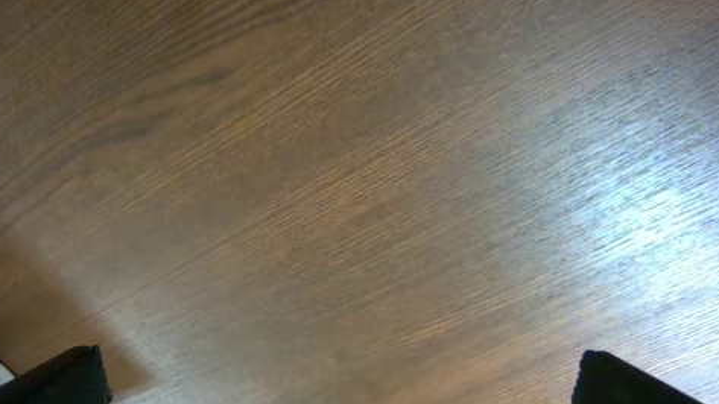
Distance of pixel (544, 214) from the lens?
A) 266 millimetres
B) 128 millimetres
A

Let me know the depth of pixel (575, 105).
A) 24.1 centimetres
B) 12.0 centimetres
A

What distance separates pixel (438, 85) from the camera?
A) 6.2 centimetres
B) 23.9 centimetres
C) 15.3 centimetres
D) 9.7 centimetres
B

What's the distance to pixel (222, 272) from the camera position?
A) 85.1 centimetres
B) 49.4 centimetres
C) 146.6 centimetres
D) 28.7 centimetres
D

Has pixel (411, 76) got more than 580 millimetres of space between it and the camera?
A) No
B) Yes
A

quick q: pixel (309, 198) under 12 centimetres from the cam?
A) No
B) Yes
A

